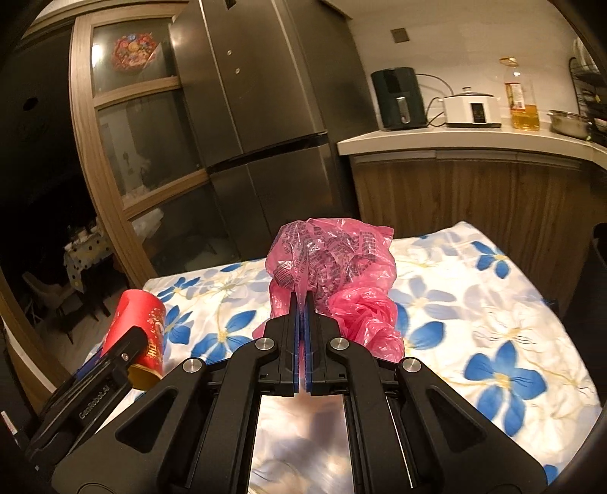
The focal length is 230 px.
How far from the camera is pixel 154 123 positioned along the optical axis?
0.928 m

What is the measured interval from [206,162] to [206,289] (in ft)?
2.966

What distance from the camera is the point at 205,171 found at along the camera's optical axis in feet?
3.811

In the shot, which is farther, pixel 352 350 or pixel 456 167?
pixel 456 167

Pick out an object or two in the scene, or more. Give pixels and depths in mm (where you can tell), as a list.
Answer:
- dark air fryer (398,99): 782 mm
- wood-framed glass door (125,152)
- counter (455,141): 532 mm
- white cooker (470,110): 595 mm
- oil bottle (522,95)
- crumpled pink plastic bag (342,266): 140 mm

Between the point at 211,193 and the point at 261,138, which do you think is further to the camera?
the point at 211,193

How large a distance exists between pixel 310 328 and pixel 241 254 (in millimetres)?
1258

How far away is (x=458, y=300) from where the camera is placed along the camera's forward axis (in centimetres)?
23.6

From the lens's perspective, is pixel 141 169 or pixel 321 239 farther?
pixel 141 169

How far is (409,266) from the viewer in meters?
0.325

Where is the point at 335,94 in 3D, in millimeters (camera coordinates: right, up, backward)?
(135, 568, -756)

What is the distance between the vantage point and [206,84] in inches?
31.54

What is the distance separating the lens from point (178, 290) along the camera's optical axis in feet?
1.357

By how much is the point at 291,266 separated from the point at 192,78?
3.889ft

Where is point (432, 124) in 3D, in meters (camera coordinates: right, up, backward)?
(0.641, 0.571, -0.883)

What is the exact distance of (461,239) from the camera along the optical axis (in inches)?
13.51

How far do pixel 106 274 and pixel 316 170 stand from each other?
2300mm

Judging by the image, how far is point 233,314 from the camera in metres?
0.312
